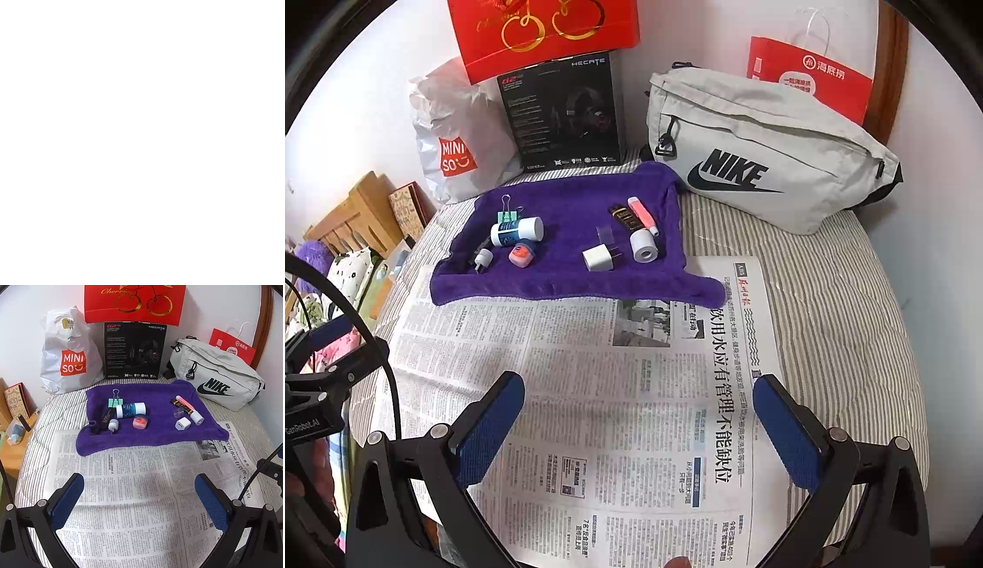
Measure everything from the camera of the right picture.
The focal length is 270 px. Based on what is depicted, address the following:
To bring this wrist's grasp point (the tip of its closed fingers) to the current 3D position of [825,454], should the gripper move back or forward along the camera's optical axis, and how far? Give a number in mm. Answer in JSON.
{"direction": "back", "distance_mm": 76}

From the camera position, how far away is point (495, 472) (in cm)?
20.0

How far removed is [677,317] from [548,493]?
23.0 cm

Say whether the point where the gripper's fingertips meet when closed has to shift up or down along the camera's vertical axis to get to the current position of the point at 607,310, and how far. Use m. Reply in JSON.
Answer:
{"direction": "up", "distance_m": 0.023}

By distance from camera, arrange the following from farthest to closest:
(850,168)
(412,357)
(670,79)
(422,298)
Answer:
(422,298), (670,79), (412,357), (850,168)

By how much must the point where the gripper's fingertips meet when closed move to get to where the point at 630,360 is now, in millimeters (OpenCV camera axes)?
(-10, 27, 140)

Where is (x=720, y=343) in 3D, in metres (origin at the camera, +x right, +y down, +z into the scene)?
(0.085, 0.048, 0.271)

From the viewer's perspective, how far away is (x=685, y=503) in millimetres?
187

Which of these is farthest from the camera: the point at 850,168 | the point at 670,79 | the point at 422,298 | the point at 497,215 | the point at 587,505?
the point at 497,215

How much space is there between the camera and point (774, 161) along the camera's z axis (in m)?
0.295

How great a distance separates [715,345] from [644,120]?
46.8cm

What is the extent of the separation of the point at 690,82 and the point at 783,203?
22.3cm

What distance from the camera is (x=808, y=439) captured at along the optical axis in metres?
0.061

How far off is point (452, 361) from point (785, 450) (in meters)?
0.351

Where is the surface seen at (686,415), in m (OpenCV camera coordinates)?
(0.043, 0.108, 0.228)

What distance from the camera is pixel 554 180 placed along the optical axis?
408mm

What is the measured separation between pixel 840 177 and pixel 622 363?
1.191ft

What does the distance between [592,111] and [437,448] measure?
0.499 metres

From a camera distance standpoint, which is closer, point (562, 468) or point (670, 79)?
point (562, 468)

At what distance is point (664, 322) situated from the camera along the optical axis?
11.48 inches

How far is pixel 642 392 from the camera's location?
0.809ft

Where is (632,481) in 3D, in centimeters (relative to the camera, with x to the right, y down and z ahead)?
(-0.6, 16.4, 20.1)

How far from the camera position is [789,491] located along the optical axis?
0.177m

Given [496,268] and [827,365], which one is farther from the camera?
[496,268]

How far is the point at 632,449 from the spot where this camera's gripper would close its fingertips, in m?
0.133

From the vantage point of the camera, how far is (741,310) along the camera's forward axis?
28.8 centimetres

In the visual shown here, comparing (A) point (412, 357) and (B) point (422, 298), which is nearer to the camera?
(A) point (412, 357)
